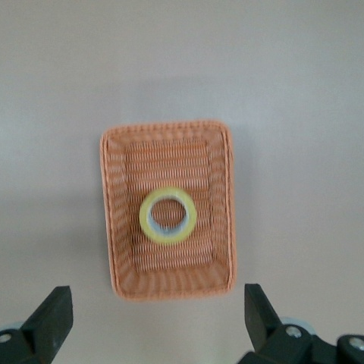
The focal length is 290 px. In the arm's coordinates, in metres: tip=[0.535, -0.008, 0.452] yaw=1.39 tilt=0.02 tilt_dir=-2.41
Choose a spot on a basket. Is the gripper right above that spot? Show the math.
Basket: at (115, 227)
Going straight down, the gripper lands at: (173, 190)
Error right in the picture ≈ -0.113 m
Error up in the picture ≈ -0.067 m
Picture right, in the arm's axes = (cos(yaw), sin(yaw)) = (cos(1.39), sin(1.39)) = (0.180, 0.984)
Picture up, in the arm's axes = (-sin(yaw), cos(yaw)) = (-0.984, 0.180)
Move = error right × picture right + error up × picture up = -0.113 × (0.180, 0.984) + (-0.067) × (-0.984, 0.180) = (0.046, -0.123) m
Goal = tip + move = (0.535, -0.008) + (0.046, -0.123) = (0.581, -0.131) m
Distance to move = √(0.046² + (-0.123)²) = 0.131 m
Lined up (within 0.02 m)? 0.131 ≥ 0.02, so no
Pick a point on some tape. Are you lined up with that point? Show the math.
Tape: at (169, 216)
Going straight down, the gripper lands at: (173, 190)
Error right in the picture ≈ -0.009 m
Error up in the picture ≈ -0.056 m
Picture right, in the arm's axes = (cos(yaw), sin(yaw)) = (cos(1.39), sin(1.39)) = (0.180, 0.984)
Picture up, in the arm's axes = (-sin(yaw), cos(yaw)) = (-0.984, 0.180)
Move = error right × picture right + error up × picture up = -0.009 × (0.180, 0.984) + (-0.056) × (-0.984, 0.180) = (0.053, -0.019) m
Goal = tip + move = (0.535, -0.008) + (0.053, -0.019) = (0.588, -0.027) m
Distance to move = √(0.053² + (-0.019)²) = 0.056 m
Lined up (within 0.02 m)? 0.056 ≥ 0.02, so no
